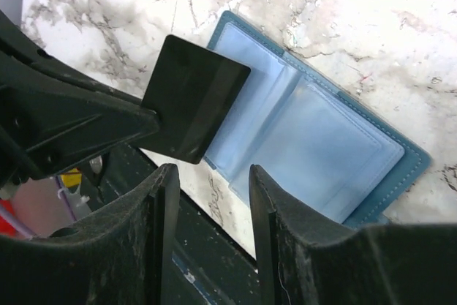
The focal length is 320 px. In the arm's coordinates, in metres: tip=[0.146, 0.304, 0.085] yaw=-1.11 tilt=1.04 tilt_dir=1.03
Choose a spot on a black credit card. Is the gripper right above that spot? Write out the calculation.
Black credit card: pixel (194, 107)
Where the gripper would land: (287, 156)
Error right in the image ≈ -0.049 m
Error up in the image ≈ 0.030 m
Image right, in the arm's axes = (cos(yaw), sin(yaw)) = (cos(-1.11), sin(-1.11)) = (0.445, -0.896)
Image up, in the arm's axes = (-sin(yaw), cos(yaw)) = (0.896, 0.445)
Move = error right × image right + error up × image up = -0.049 × (0.445, -0.896) + 0.030 × (0.896, 0.445) = (0.005, 0.057) m
Target = tip + move = (0.146, 0.304) + (0.005, 0.057) = (0.151, 0.361) m
Length of the move = √(0.005² + 0.057²) = 0.057 m
Lined up (within 0.02 m)? 0.057 ≥ 0.02, so no
